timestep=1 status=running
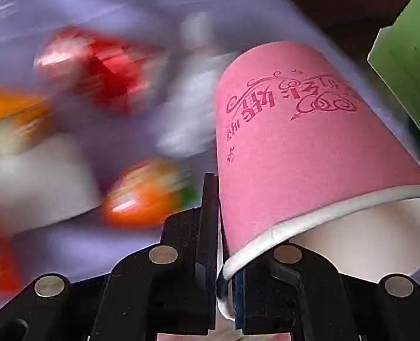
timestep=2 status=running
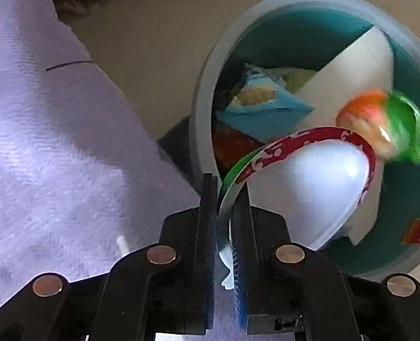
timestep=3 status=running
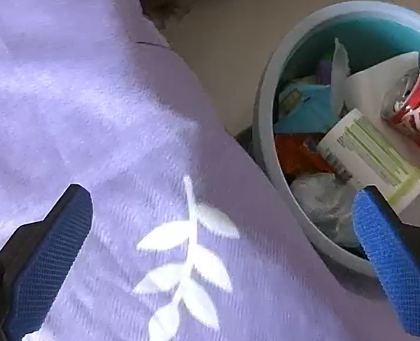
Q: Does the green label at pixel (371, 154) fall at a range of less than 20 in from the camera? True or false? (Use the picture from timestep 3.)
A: true
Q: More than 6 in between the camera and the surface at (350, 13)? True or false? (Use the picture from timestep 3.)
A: true
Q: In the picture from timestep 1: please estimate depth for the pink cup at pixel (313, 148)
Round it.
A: About 4 in.
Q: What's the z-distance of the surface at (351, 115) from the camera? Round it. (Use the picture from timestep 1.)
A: 4 in.
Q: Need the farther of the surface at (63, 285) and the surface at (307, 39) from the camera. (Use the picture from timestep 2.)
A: I think the surface at (307, 39).
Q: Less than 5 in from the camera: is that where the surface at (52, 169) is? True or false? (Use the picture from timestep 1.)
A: false
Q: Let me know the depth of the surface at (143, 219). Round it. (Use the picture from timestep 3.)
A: It's 6 in away.
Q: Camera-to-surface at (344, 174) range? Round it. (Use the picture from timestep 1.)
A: About 3 in.
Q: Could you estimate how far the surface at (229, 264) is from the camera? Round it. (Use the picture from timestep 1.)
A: It's about 3 in away.
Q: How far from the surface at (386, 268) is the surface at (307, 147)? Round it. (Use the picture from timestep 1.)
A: Estimated: 3 in.
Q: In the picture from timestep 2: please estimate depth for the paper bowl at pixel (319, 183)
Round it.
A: I'd estimate 5 in.
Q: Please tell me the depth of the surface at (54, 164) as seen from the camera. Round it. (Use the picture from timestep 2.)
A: That's 5 in.
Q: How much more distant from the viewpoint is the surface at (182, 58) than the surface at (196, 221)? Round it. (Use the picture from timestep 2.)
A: About 23 in further away.
